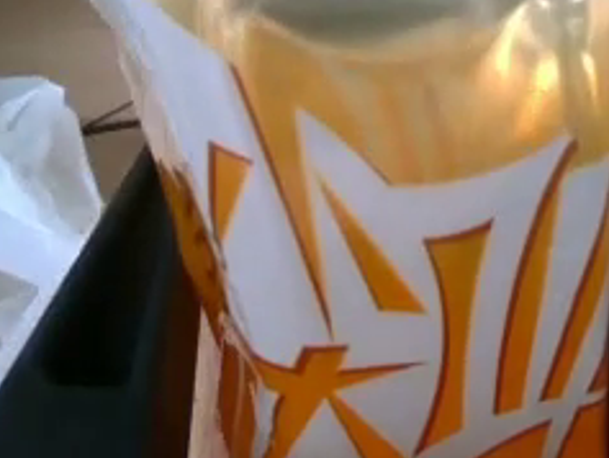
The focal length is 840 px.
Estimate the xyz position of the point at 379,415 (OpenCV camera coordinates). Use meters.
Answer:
(0.007, 0.019, 0.086)

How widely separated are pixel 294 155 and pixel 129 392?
2.7cm

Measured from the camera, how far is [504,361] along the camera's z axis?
8.5 centimetres

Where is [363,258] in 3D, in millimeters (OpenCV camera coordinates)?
(6, 3, 81)

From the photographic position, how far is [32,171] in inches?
15.55

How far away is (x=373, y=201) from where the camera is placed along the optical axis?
7.9 cm

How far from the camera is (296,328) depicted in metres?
0.084

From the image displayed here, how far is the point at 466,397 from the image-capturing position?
86 mm

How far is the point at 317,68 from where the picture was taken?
75 millimetres

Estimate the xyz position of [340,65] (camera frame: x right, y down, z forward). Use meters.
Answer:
(0.003, -0.015, 0.075)

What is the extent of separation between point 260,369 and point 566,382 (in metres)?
0.032

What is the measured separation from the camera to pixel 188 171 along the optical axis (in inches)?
3.32

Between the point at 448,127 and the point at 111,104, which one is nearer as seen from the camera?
the point at 448,127

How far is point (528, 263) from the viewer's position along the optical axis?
0.270 ft

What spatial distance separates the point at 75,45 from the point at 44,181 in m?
0.333

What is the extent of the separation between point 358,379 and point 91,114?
2.161 feet

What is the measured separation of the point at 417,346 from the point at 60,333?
1.38 inches

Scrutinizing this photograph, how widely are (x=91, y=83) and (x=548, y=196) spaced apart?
2.200ft

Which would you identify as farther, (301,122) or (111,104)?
(111,104)

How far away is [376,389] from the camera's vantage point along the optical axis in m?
0.086
